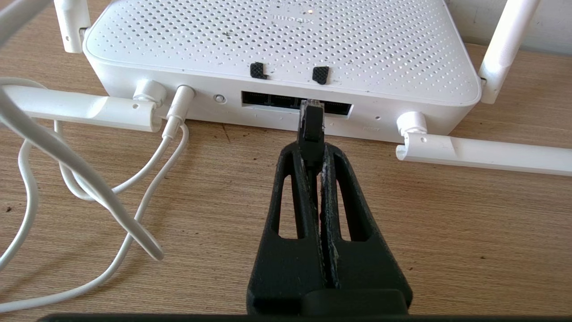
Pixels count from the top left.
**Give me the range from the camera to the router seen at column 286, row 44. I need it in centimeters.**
14.6 centimeters

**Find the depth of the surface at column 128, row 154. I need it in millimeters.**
147 millimeters

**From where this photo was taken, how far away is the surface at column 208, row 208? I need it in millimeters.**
135 millimeters

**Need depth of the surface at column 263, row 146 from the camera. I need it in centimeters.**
15.7 centimeters

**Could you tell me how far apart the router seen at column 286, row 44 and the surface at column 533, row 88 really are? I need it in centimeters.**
18.2 centimeters

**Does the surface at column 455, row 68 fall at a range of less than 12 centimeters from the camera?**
No

